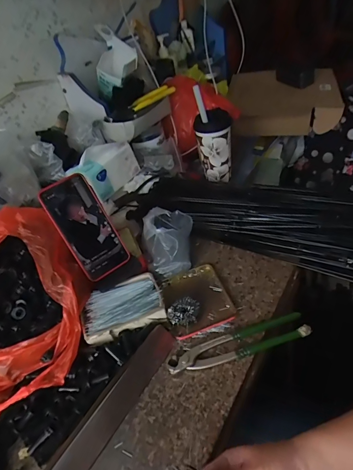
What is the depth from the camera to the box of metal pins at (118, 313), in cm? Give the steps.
Edges: (81, 324), (161, 293)
Real span across the line of sight ≈ 13.4 cm
Apparent span = √((161 - 81)² + (324 - 293)²) = 86 px
Focal length ≈ 330 px
Distance = focal length · real span / apparent span = 330 · 13.4 / 86 = 51.4 cm
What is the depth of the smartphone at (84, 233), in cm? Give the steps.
Edges: (56, 182), (112, 272)
Real span across the line of sight ≈ 17.0 cm
Apparent span = √((112 - 56)² + (272 - 182)²) = 106 px
Distance = focal length · real span / apparent span = 330 · 17.0 / 106 = 52.9 cm
